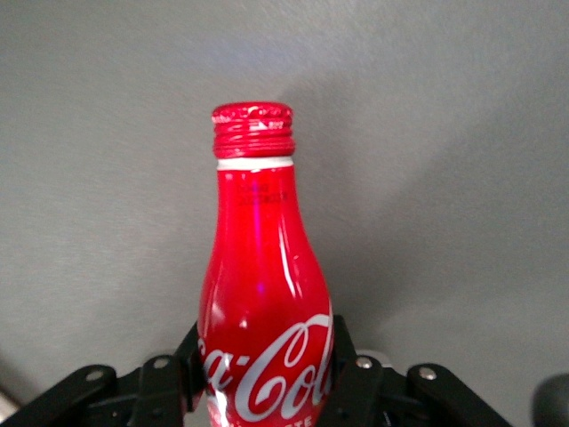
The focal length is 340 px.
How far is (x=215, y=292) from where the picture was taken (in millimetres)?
106

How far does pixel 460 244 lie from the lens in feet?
0.52

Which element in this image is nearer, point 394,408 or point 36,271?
point 394,408

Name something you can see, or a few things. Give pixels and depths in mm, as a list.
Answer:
- bottle (264,294): 101 mm

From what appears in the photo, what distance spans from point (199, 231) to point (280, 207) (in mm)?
68

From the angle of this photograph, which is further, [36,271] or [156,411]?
[36,271]

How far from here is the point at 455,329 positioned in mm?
167

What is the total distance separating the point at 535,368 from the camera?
6.68 inches

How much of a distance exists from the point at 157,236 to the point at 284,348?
9.0 centimetres

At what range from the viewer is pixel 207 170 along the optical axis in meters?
0.15

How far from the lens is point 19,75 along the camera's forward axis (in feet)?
0.49

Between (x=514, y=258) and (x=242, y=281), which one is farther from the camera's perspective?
(x=514, y=258)

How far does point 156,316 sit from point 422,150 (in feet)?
0.49

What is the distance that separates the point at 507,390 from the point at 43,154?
25.3cm

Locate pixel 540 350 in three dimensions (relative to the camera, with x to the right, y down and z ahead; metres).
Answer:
(0.124, 0.067, 0.168)

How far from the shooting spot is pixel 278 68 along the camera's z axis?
147 mm

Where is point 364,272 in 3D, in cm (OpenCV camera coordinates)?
(3.6, 2.8, 16.2)

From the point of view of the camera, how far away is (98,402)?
0.10 metres
